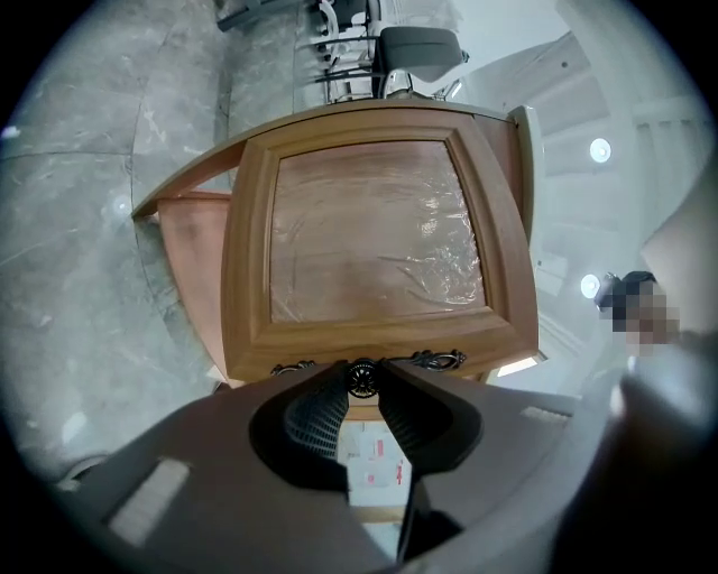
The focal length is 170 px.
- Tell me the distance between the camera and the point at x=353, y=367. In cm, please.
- The point at x=353, y=367 sits 10.0 centimeters from the camera.
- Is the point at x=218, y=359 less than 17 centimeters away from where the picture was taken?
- No.
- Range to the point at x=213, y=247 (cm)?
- The point at x=213, y=247 appears at a camera distance of 34.3 centimeters.
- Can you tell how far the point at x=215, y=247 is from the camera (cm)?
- The depth of the point at x=215, y=247 is 34.9 centimeters.
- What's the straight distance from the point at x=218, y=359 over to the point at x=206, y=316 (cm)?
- The point at x=218, y=359 and the point at x=206, y=316 sit about 13.9 centimeters from each other.
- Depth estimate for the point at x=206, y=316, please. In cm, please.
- From the lens, the point at x=206, y=316 is about 35.9 centimeters away.
